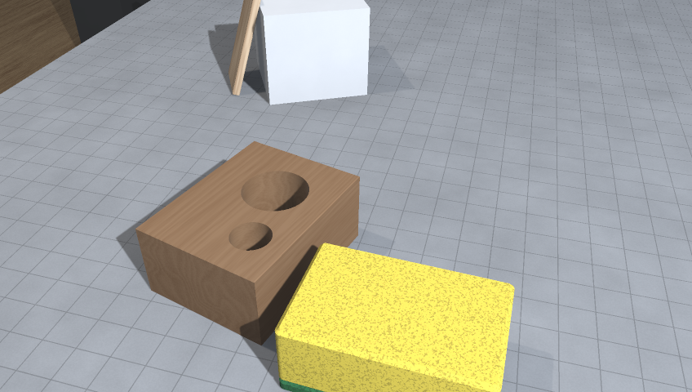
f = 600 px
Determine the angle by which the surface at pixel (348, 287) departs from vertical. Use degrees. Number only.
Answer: 90
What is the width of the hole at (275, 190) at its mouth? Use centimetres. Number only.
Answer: 4
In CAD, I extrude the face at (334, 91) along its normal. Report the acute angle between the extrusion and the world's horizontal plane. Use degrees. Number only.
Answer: 0
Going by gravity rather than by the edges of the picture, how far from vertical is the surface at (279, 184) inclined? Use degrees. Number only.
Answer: 0
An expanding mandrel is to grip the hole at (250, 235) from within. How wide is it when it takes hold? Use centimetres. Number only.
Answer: 2
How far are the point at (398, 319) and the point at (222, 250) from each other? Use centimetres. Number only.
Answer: 9
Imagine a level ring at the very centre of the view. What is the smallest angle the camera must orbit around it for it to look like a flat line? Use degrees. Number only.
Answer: 37
